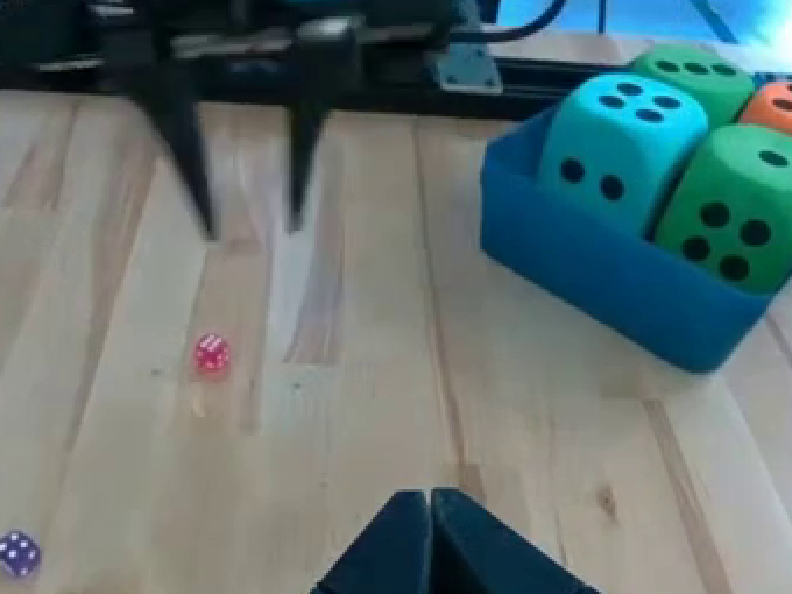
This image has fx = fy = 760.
[request] If you push the small pink die at 208,357 sideways from its left side, as seen from the camera, does it move away from the gripper or toward the gripper?
[reply] toward the gripper
[request] Would rotating the camera to the left push the blue tray at 602,285 further from the centre of view?
[reply] yes
[request] Dragging the small pink die at 208,357 to the right in the image: away from the centre or toward the centre?
[reply] toward the centre
[request] If a curtain were drawn across the photo starting from the right edge, would the blue tray at 602,285 be hidden before the centre is?
[reply] yes
